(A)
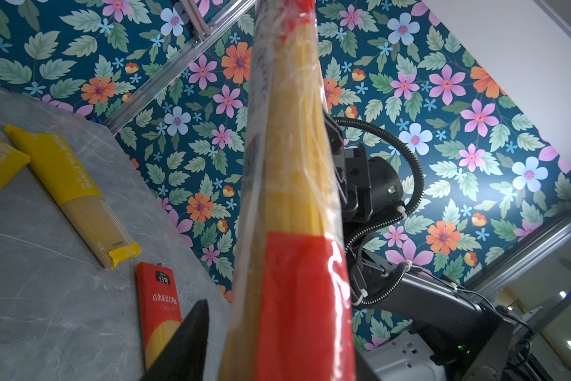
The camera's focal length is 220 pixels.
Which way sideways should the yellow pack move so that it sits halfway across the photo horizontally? right
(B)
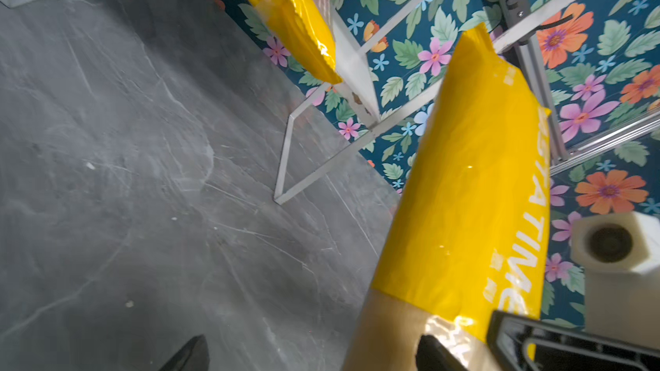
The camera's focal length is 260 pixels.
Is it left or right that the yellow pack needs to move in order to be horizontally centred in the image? left
